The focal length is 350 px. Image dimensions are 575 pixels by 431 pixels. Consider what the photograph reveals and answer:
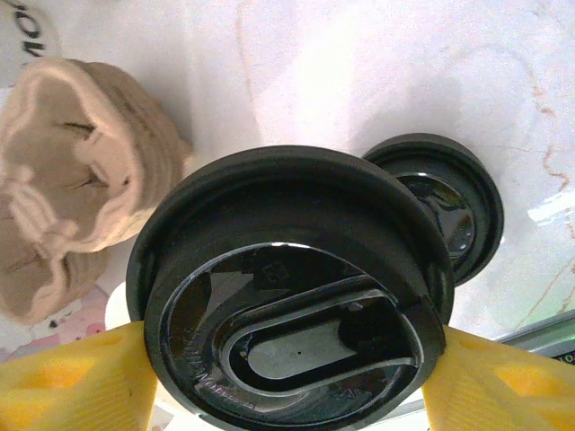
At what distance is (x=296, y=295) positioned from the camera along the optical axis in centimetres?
8.1

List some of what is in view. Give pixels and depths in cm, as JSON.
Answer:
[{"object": "black coffee lid", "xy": [292, 297], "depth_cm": 8.1}, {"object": "brown pulp cup carrier", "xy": [73, 171], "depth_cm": 25.1}]

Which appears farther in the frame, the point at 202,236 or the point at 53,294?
the point at 53,294

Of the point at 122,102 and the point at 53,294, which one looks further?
the point at 53,294

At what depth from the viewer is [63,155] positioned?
0.249m

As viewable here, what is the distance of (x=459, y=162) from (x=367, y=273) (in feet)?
0.405

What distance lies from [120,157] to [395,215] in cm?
21.8

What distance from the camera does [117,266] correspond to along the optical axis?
13.48 inches

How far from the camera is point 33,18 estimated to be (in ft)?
0.899

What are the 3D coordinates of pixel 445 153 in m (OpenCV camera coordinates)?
(0.078, -0.030, 0.171)

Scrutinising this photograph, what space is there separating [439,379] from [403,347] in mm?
10

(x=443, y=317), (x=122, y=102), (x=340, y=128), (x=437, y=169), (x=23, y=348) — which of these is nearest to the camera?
(x=443, y=317)

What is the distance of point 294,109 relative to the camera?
236 mm

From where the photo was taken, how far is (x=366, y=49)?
8.26 inches

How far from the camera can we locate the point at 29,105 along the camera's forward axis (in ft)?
0.695

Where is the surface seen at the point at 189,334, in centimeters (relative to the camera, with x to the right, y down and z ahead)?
(-2.4, 2.9, 8.6)

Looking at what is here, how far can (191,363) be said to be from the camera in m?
0.090

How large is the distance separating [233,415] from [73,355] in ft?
0.154
